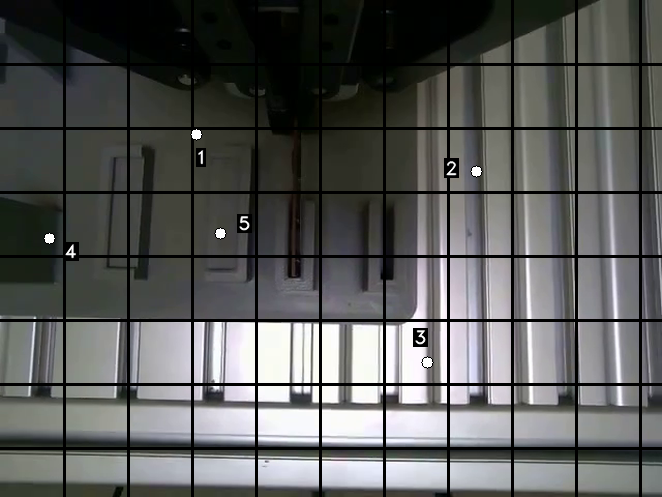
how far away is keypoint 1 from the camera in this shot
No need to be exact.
0.18 meters

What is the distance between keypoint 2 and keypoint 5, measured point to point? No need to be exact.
0.12 meters

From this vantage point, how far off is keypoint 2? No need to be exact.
0.19 meters

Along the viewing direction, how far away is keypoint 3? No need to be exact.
0.18 meters

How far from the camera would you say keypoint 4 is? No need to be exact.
0.18 meters

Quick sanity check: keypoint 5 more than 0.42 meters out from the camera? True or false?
false

